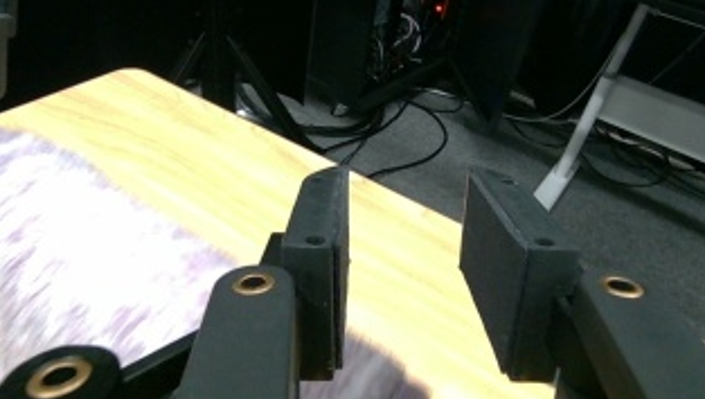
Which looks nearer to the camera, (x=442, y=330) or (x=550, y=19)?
(x=442, y=330)

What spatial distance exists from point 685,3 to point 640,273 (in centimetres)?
78.9

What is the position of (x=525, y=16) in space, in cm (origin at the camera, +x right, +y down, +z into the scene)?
(48.5, -51.1, 134.2)

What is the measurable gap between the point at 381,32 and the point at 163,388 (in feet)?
5.58

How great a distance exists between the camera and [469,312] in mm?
368

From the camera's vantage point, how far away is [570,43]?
1.73 m

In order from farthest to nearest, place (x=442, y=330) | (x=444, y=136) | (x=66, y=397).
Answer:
(x=444, y=136) > (x=442, y=330) > (x=66, y=397)

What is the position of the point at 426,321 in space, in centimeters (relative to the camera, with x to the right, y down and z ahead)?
(5.4, 8.9, 35.8)

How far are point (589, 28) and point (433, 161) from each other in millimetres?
734

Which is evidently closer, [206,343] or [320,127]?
[206,343]

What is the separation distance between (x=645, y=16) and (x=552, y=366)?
1467mm

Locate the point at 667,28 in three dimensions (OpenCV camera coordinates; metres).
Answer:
(0.969, -0.526, 1.456)

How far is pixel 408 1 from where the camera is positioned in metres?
1.77

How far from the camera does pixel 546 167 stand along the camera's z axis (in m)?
1.65

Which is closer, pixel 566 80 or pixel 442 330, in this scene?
pixel 442 330

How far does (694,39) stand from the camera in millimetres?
1449

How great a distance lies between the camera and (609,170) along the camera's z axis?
1685 millimetres

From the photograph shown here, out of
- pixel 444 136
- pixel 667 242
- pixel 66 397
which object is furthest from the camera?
pixel 444 136

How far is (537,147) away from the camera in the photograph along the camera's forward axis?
68.68 inches

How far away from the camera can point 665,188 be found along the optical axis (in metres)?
1.63

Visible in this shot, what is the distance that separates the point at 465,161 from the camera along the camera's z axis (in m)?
1.63

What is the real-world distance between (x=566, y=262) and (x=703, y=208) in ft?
6.14

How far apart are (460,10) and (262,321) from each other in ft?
6.49
